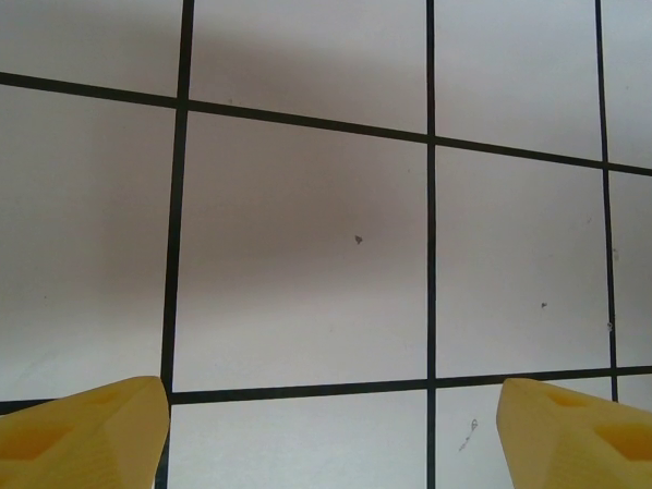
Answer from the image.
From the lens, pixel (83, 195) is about 138 mm away.
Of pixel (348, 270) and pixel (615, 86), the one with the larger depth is pixel (615, 86).
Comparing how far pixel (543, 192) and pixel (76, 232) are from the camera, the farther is pixel (543, 192).
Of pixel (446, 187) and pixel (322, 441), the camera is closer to pixel (322, 441).
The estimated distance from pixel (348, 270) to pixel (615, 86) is 176 mm.
